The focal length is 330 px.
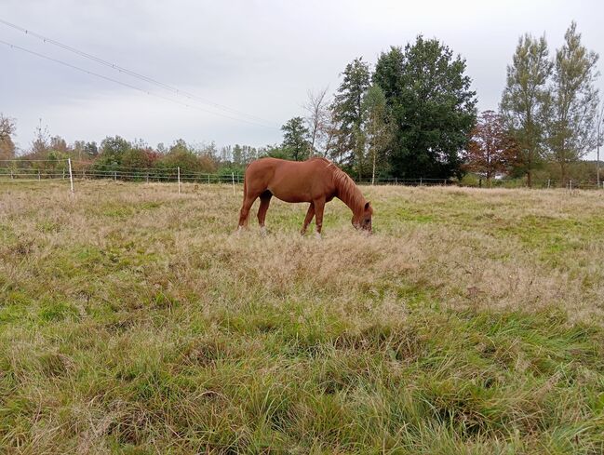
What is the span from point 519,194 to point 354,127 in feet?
60.2

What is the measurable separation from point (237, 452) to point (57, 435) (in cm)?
88

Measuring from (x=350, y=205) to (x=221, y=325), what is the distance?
4.91 m

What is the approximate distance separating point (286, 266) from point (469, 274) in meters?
2.32

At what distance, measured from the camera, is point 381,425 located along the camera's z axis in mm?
1679

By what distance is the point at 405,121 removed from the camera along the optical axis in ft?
108

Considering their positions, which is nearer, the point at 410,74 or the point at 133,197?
the point at 133,197

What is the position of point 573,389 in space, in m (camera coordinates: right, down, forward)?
(1.63, 0.97, 1.98)

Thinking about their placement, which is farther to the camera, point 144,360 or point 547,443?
point 144,360

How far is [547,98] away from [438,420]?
3743cm

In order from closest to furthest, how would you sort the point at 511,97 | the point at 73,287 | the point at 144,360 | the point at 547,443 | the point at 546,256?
the point at 547,443 → the point at 144,360 → the point at 73,287 → the point at 546,256 → the point at 511,97

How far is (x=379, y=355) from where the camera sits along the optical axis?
7.47 feet

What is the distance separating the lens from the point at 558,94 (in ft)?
96.7

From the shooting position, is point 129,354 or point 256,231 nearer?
point 129,354

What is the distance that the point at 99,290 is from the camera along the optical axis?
3480mm

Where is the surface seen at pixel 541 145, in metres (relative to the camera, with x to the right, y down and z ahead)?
(22.09, -7.56, 30.62)

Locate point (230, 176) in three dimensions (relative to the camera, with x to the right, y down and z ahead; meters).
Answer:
(-6.64, -4.74, 30.72)

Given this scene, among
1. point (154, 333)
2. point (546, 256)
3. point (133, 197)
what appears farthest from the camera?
point (133, 197)

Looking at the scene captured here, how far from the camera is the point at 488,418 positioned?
1778 millimetres

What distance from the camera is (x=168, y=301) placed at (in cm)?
319

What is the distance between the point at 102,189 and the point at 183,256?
1378cm

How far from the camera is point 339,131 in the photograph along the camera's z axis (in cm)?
3503

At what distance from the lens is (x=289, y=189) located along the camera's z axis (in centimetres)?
704
